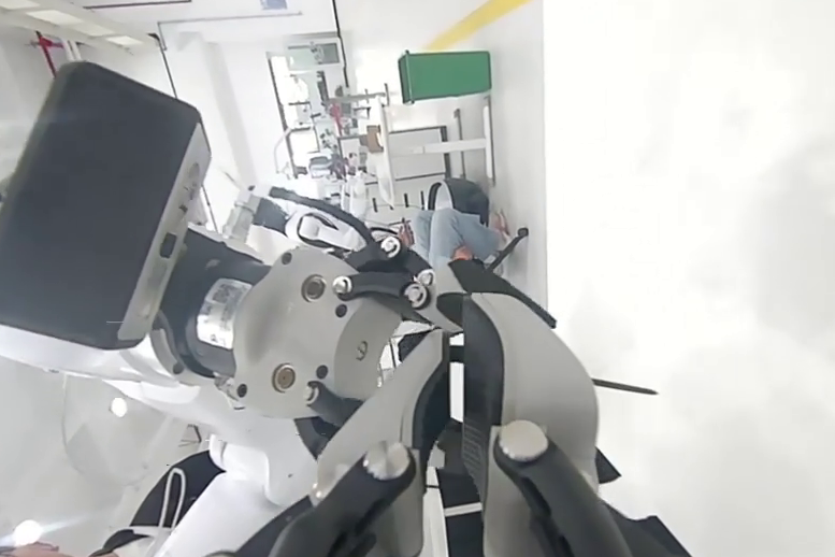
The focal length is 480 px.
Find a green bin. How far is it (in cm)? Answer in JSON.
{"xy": [428, 73], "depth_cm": 245.5}
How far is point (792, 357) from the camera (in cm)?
28.5
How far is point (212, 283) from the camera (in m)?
0.205
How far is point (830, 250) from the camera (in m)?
0.253
